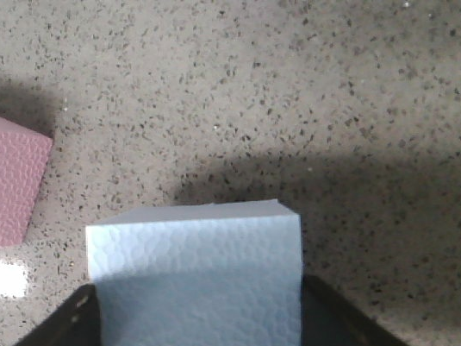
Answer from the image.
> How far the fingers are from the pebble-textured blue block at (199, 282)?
Something like 1.5 cm.
